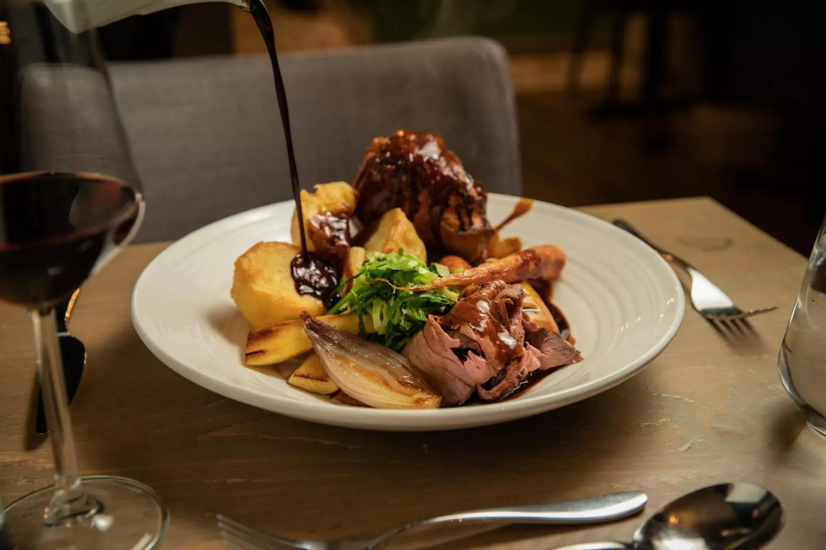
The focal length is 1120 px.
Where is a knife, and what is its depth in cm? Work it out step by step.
Location: (68, 356)
Edges: (41, 442), (77, 288)
Span in pixels = √((77 - 41)² + (442 - 288)²) = 158 px
Real span ≈ 8.2 cm
Distance from the camera = focal length · real span / span in pixels = 1120 · 8.2 / 158 = 58.1 cm
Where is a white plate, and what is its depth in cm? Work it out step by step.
Location: (586, 293)
Edges: (132, 321), (681, 313)
Span in pixels = √((681 - 132)² + (321 - 313)²) = 549 px
Real span ≈ 28.4 cm
Distance from the camera = focal length · real span / span in pixels = 1120 · 28.4 / 549 = 57.9 cm
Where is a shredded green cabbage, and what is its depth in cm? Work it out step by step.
Location: (392, 300)
Edges: (329, 308), (457, 288)
Span in pixels = √((457 - 329)² + (308 - 288)²) = 130 px
Real span ≈ 6.4 cm
Distance from the camera = focal length · real span / span in pixels = 1120 · 6.4 / 130 = 55.1 cm
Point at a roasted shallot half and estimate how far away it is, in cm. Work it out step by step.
Location: (369, 369)
Edges: (302, 317), (437, 407)
Span in pixels = √((437 - 302)² + (407 - 317)²) = 162 px
Real span ≈ 7.5 cm
Distance from the camera = focal length · real span / span in pixels = 1120 · 7.5 / 162 = 51.9 cm
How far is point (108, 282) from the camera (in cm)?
68.3
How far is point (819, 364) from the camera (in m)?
0.495
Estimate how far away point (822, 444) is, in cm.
50.8
